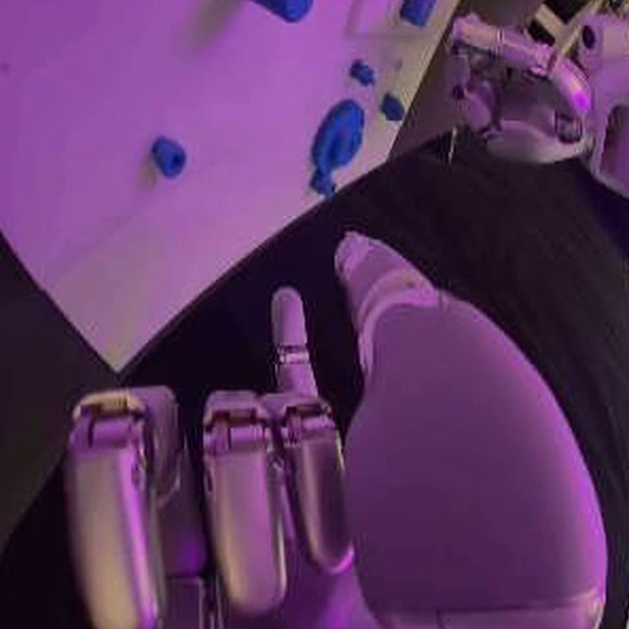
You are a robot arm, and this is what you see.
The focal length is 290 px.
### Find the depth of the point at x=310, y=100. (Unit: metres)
0.198 m

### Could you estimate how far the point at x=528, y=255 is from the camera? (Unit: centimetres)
97.3 cm

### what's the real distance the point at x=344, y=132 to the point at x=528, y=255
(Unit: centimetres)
113.3 cm

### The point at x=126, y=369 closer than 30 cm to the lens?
yes

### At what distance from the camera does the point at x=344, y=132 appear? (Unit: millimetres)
236 mm

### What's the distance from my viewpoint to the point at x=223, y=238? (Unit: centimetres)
22.8 cm

